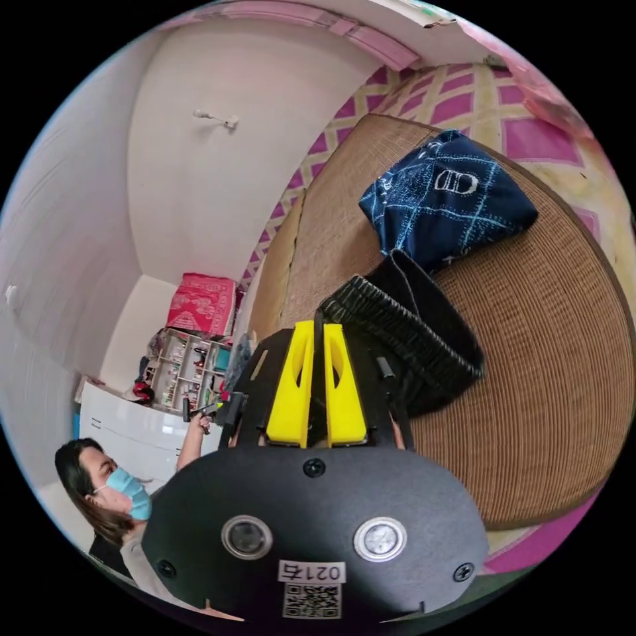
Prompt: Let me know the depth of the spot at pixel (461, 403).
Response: 0.255 m or so.

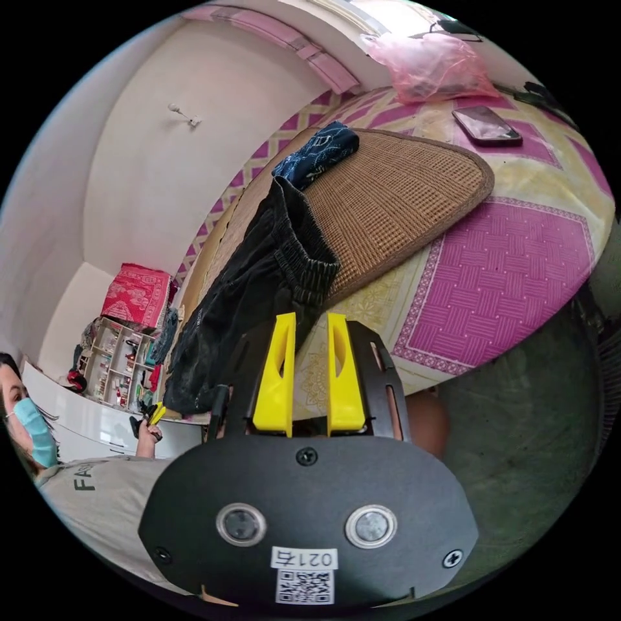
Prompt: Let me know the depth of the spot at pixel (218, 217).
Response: 2.305 m or so.

